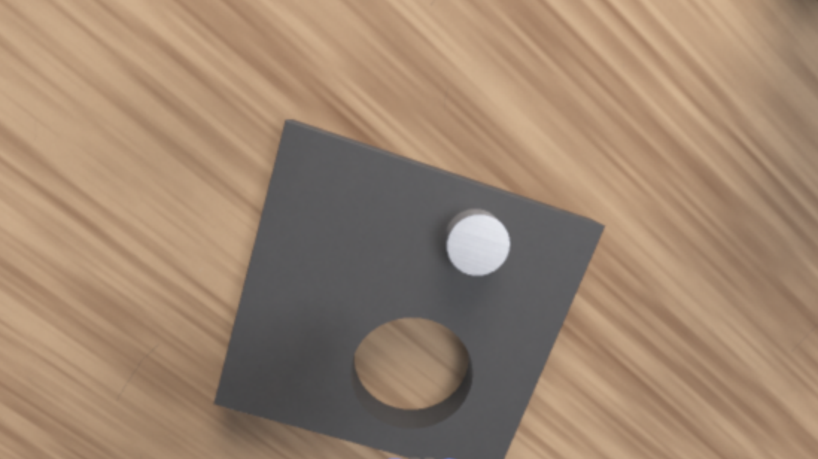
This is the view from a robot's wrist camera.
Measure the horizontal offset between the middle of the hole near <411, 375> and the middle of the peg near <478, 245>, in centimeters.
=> About 6.2 centimeters
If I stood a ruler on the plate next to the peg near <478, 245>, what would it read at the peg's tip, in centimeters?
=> About 1.3 centimeters
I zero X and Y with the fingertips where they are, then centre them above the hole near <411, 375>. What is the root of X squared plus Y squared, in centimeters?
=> About 2.4 centimeters
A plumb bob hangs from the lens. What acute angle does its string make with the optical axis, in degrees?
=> About 12 deg
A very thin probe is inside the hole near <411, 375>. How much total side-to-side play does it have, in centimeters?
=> About 5.0 centimeters
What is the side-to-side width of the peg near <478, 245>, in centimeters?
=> About 2.2 centimeters
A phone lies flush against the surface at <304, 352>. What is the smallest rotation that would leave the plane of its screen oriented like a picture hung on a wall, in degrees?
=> About 90 deg
